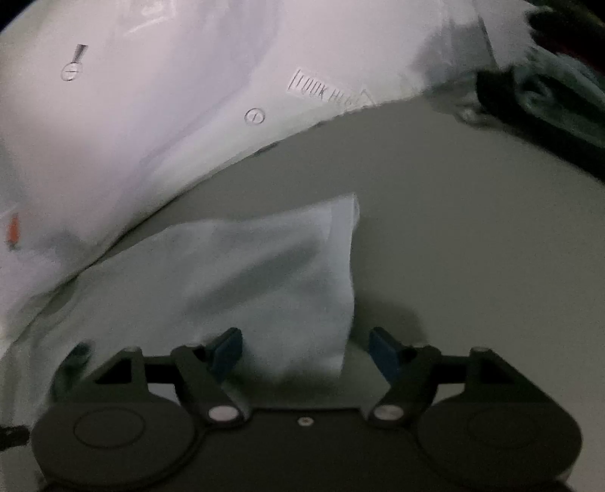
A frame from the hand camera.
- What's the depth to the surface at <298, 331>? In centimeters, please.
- 17.5 centimeters.
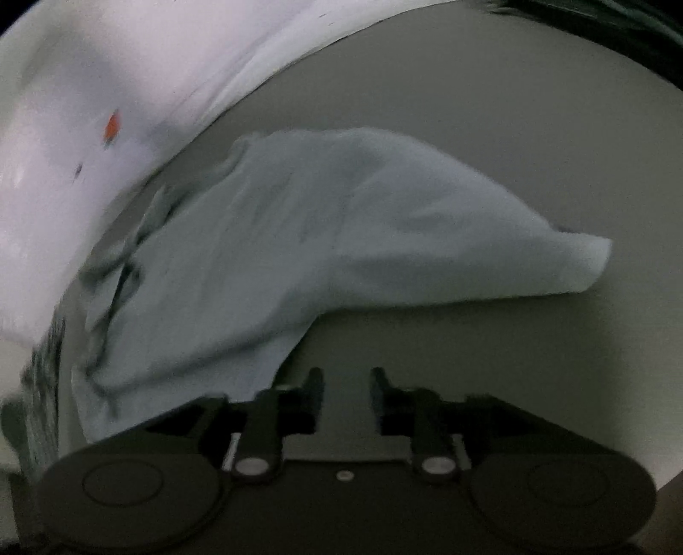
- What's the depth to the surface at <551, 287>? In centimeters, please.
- 13.9 centimeters.
